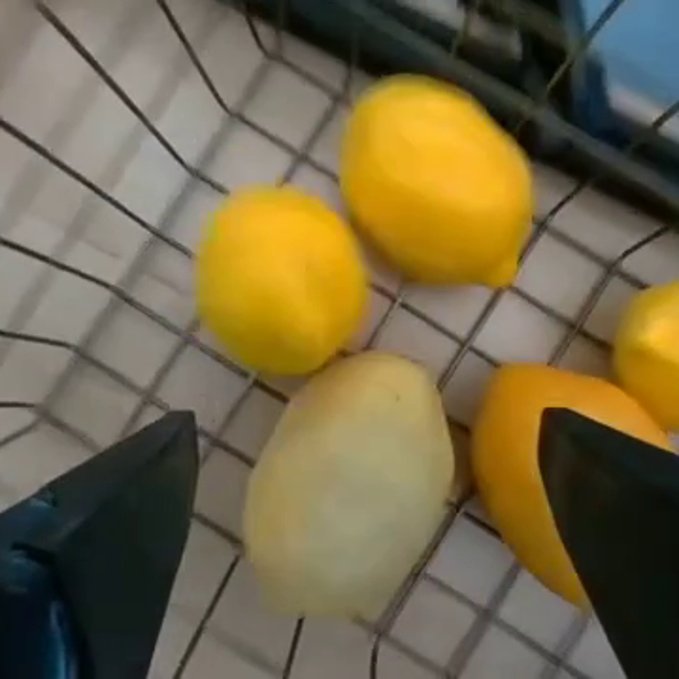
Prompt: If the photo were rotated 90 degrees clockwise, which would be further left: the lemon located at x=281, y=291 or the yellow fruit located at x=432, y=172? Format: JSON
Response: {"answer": "the lemon"}

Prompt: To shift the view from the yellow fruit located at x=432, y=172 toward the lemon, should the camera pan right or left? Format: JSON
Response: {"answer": "left"}

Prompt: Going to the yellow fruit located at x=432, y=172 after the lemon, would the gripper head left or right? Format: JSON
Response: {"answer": "right"}

